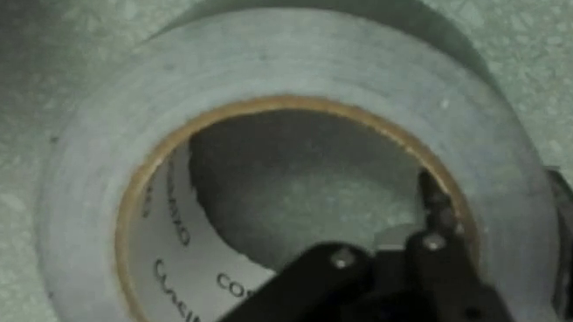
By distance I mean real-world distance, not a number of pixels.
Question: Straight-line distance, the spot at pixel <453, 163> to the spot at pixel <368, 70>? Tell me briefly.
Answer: The distance is about 1.1 inches.

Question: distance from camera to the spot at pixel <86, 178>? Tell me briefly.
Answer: 5.7 inches, roughly.

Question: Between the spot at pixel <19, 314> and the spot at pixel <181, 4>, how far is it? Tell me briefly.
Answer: 5.4 inches or so.

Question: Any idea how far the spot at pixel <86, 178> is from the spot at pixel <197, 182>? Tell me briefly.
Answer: Best guess: 2.5 inches.

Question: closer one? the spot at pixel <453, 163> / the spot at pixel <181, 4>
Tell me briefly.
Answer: Closer: the spot at pixel <453, 163>

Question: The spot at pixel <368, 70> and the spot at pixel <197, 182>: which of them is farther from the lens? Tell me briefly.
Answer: The spot at pixel <197, 182> is further.

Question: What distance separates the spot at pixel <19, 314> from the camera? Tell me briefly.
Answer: Roughly 9.8 inches.

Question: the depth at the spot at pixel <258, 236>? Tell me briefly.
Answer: It's roughly 8.4 inches from the lens.

